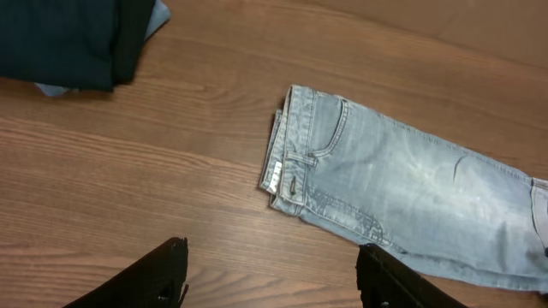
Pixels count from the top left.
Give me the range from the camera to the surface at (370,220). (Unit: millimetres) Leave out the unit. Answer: 430
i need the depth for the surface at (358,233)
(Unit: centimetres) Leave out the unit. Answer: 42.9
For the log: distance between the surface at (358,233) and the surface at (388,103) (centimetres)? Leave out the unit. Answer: 26.7
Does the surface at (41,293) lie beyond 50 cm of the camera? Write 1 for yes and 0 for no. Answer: 0
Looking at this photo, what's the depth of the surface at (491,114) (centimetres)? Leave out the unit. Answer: 59.0
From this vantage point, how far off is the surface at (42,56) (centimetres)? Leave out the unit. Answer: 35.5
